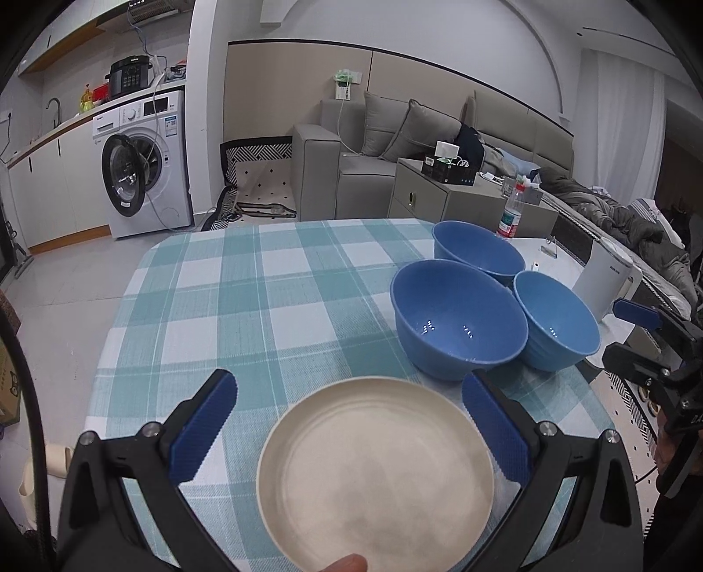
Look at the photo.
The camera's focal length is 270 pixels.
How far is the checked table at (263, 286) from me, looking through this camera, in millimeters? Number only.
394
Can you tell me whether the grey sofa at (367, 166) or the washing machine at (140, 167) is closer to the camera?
washing machine
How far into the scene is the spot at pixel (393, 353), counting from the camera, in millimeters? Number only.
323
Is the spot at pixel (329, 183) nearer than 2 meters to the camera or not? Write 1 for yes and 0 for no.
1
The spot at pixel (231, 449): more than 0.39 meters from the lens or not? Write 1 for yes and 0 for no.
0
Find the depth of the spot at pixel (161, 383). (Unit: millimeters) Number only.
242
